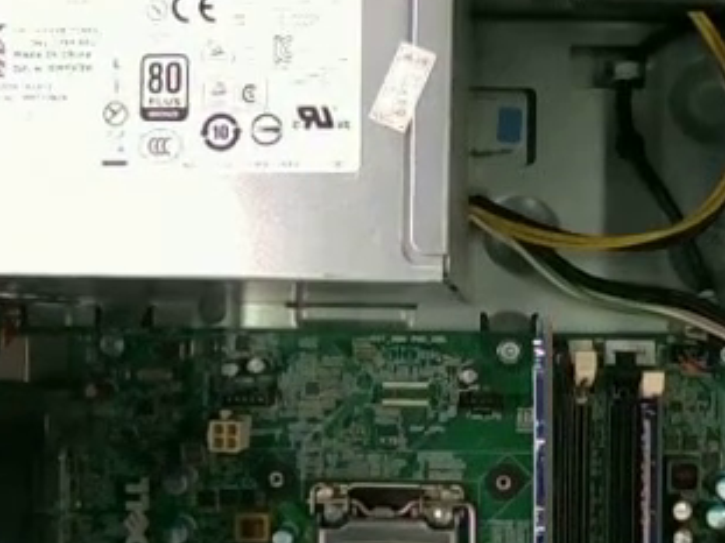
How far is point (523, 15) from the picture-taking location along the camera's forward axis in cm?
31.5

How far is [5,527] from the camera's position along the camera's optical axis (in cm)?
26.0

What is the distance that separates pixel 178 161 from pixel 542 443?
170mm

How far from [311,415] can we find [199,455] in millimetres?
38

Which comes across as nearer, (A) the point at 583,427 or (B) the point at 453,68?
(B) the point at 453,68

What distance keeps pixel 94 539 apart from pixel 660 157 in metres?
0.229

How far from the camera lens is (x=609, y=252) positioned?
30.2cm

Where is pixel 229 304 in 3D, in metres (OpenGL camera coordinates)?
(-0.043, -0.011, -0.316)

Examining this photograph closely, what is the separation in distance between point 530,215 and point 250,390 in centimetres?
11.0

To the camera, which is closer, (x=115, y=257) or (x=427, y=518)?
(x=115, y=257)

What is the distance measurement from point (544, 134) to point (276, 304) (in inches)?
4.22

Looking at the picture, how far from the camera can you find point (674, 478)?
11.12 inches

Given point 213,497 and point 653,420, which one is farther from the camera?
point 213,497

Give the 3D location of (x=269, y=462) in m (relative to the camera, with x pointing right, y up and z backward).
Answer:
(-0.030, -0.063, -0.309)

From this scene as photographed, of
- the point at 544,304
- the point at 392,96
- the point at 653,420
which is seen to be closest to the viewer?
the point at 392,96

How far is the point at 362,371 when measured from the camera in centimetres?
30.7

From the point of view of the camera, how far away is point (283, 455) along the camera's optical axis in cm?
30.8

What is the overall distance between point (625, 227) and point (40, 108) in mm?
196

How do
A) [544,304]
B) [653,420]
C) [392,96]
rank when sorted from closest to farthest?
[392,96], [653,420], [544,304]

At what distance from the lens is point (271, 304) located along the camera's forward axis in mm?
315

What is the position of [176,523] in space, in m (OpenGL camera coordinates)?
(-0.059, -0.081, -0.305)

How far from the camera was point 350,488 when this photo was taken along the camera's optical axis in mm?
301

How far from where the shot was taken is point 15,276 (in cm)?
17.8
